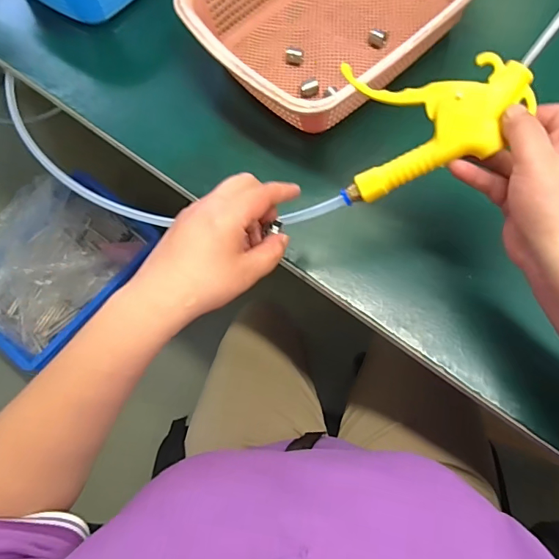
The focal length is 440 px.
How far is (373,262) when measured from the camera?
0.617 metres

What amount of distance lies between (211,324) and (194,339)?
0.052 meters

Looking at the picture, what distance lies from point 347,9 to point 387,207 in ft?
0.808

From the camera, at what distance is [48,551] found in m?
0.272

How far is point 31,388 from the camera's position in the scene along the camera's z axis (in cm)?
30.8

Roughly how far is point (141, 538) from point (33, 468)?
88mm

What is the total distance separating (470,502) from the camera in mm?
265

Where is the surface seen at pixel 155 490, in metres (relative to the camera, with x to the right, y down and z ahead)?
(-0.080, 0.140, 0.298)

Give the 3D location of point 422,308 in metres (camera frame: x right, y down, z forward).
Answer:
(0.196, 0.039, 0.578)

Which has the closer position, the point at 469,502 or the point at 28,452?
the point at 469,502

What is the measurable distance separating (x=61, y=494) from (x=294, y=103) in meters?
0.351

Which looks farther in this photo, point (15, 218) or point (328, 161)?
point (15, 218)

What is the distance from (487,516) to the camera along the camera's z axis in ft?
0.825

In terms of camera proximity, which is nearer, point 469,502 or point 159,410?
point 469,502

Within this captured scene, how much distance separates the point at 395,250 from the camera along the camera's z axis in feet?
1.975

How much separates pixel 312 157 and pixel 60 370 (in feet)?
1.030

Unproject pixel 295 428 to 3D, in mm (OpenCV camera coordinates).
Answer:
(22, 185, 545)

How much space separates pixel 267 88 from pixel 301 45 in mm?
157

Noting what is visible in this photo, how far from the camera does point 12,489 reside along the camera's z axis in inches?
11.37

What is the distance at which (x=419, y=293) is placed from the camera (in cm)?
58.1

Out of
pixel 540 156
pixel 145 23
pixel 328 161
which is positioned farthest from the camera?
pixel 145 23

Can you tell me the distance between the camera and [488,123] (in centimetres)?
29.2

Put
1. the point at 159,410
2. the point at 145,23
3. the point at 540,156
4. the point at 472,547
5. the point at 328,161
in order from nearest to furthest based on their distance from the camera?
the point at 472,547 < the point at 540,156 < the point at 328,161 < the point at 145,23 < the point at 159,410
